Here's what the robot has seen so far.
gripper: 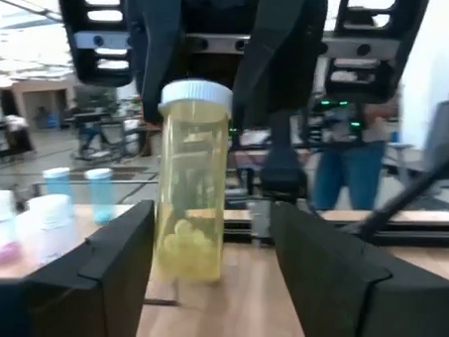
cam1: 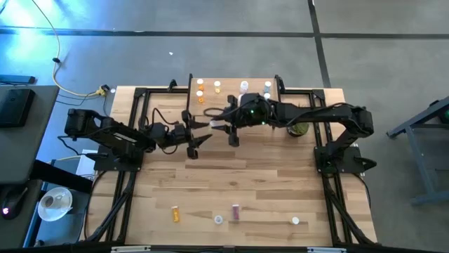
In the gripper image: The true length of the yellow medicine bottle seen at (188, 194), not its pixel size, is 7 cm.
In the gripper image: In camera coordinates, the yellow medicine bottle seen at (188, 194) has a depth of 10 cm.
